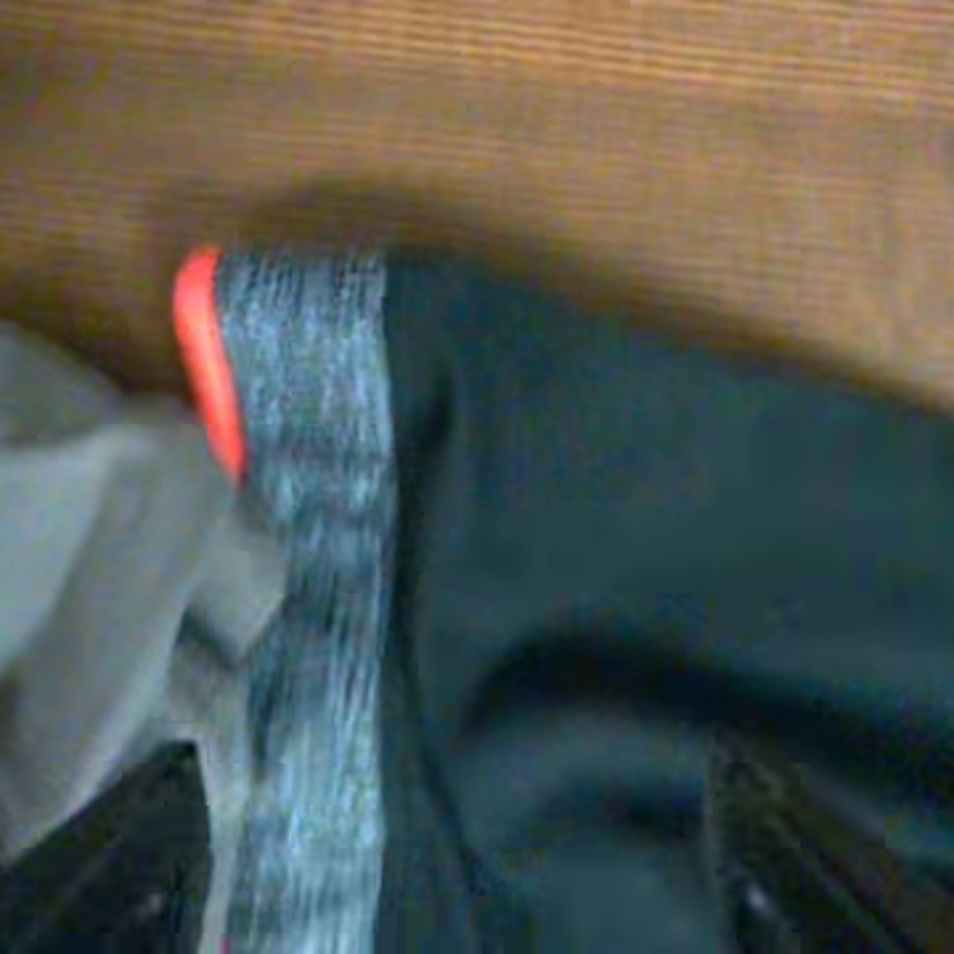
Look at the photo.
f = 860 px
The black cloth @ column 809, row 610 lies roughly 0.131 m from the fingertips.
Counting only the direction the gripper points, the waistband @ column 308, row 531 is ahead of the jaw tips by 0.093 m.
In this image, the waistband @ column 308, row 531 sits on the gripper's left.
